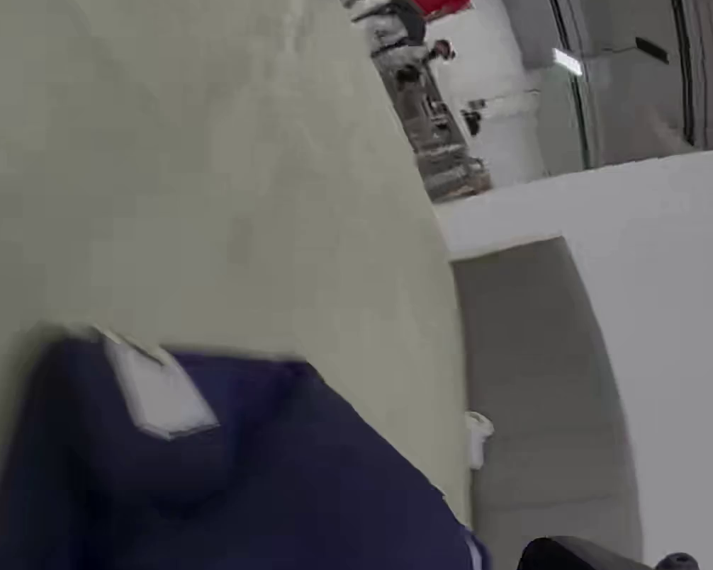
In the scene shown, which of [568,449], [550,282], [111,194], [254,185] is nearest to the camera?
[111,194]

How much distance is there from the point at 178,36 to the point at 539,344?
3.234 feet

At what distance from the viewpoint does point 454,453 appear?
0.630 meters

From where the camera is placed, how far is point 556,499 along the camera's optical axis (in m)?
0.675

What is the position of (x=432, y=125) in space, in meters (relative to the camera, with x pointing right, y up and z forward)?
(1.100, 2.248, 5.427)

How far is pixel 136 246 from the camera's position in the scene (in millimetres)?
126

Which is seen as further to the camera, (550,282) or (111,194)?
(550,282)

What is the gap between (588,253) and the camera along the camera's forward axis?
1180 millimetres

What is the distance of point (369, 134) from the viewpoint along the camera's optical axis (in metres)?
0.571

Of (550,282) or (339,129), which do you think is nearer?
(339,129)

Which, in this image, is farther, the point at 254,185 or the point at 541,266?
the point at 541,266

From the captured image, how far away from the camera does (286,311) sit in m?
0.215

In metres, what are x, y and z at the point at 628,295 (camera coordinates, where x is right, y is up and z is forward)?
(0.782, 0.002, 1.009)

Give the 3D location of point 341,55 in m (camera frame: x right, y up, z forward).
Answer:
(-0.012, 0.369, 0.589)

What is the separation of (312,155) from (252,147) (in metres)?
0.101

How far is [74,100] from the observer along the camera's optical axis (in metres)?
0.110

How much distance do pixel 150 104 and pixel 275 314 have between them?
4.67 inches

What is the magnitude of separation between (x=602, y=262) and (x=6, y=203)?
1362 millimetres

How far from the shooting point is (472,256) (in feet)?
4.176

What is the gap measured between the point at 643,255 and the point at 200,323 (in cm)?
134.7

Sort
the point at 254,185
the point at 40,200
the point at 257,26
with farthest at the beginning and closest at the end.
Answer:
the point at 257,26 > the point at 254,185 > the point at 40,200

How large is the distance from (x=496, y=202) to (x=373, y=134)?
1103mm

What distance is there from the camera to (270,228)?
8.75 inches
